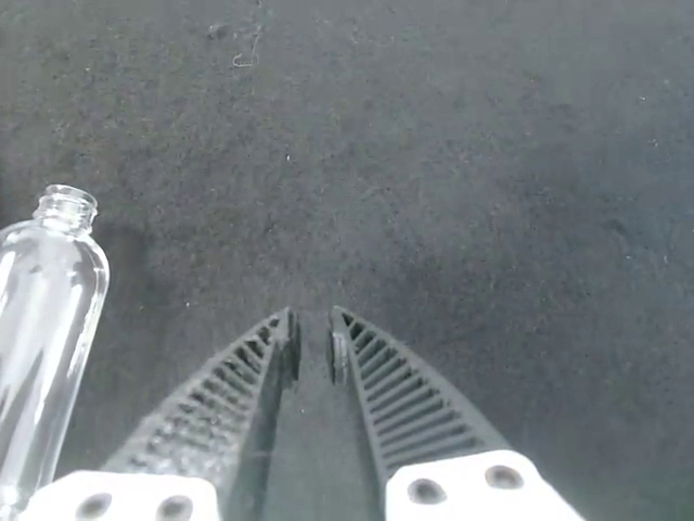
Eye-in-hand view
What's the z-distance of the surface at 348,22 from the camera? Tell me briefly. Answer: Roughly 23.9 cm.
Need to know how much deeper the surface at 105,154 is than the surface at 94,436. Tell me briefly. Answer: About 3.7 cm further away.
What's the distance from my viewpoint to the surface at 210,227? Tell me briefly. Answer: I'd estimate 20.3 cm.
